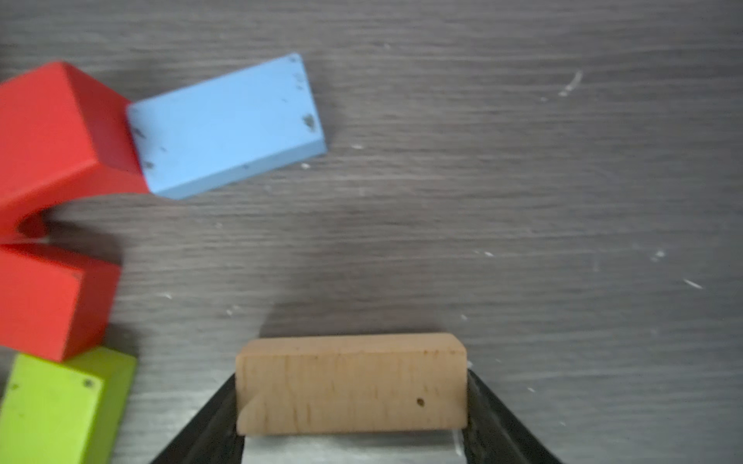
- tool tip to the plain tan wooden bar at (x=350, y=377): 16 millimetres
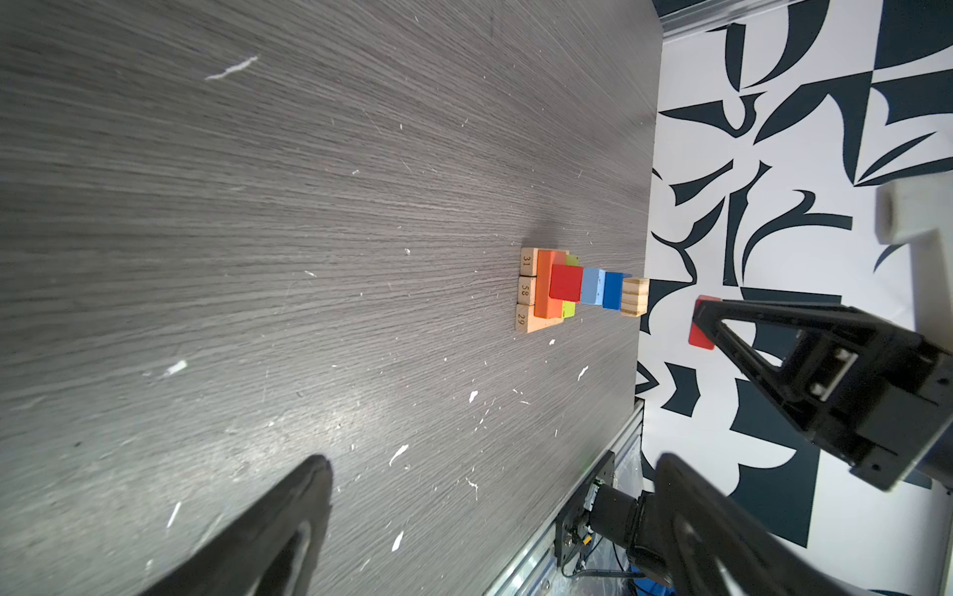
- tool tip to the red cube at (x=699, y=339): 187 millimetres
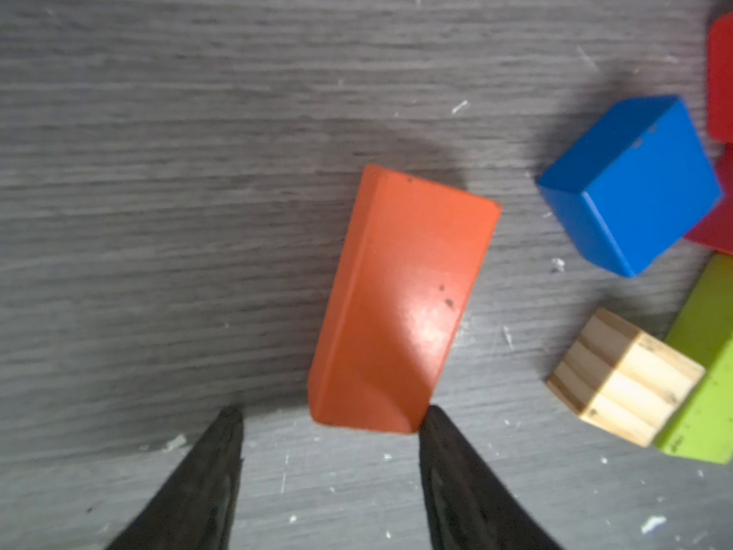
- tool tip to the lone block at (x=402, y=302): 44 millimetres
